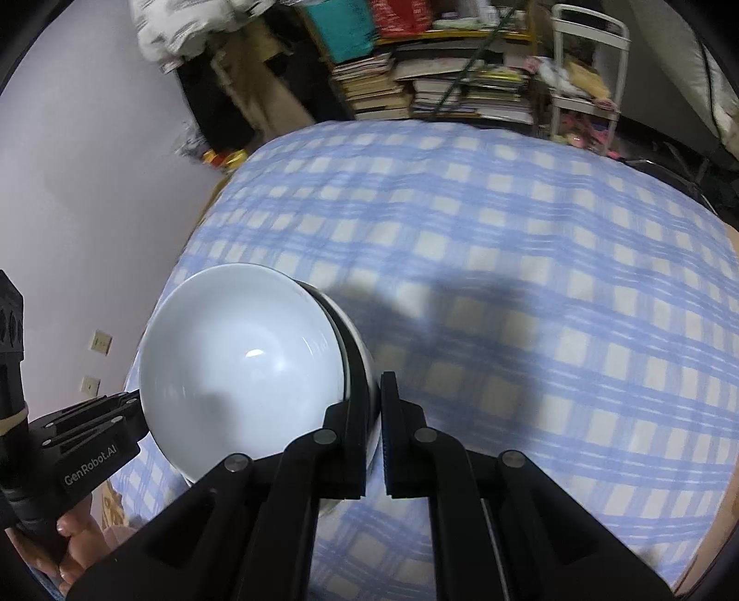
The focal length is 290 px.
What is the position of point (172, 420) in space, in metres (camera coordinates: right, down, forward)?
(-0.112, 0.065, 0.125)

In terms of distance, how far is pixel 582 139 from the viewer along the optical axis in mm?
598

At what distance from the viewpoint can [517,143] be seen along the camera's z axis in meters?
0.285

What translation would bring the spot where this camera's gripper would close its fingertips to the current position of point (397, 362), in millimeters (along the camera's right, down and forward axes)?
(23, 10, 106)

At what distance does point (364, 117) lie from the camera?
3.006 ft

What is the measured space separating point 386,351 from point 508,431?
12.2 centimetres

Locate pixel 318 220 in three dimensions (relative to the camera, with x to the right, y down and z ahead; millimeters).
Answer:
(-60, -103, 326)

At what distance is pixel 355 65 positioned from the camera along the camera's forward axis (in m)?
0.692

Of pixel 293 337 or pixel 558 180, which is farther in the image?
pixel 558 180

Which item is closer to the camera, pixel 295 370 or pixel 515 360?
pixel 295 370

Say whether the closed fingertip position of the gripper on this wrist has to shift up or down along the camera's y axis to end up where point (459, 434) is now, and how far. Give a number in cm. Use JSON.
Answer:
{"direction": "down", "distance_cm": 6.3}

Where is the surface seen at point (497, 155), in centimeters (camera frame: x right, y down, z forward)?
(15.5, -18.2, 28.4)

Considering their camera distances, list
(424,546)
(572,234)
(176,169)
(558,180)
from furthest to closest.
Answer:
1. (176,169)
2. (558,180)
3. (572,234)
4. (424,546)

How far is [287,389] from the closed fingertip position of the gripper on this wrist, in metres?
0.052

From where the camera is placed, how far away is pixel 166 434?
0.117 m

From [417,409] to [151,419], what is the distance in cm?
13.9

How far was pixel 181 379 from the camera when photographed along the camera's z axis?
0.459ft

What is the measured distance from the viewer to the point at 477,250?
0.248 m

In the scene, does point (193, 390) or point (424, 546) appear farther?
point (424, 546)

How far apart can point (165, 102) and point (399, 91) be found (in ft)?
3.059

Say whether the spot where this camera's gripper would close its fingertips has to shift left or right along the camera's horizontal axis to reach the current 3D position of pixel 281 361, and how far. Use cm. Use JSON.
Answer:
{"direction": "left", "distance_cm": 5.0}

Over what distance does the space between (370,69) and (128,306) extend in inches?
51.04

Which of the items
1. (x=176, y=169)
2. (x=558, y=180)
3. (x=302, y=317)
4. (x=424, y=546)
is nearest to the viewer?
(x=302, y=317)

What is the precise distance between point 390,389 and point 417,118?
1.053 metres

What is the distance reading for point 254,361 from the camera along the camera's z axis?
0.157 m

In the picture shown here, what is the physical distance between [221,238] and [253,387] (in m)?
0.317

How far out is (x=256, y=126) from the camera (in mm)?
874
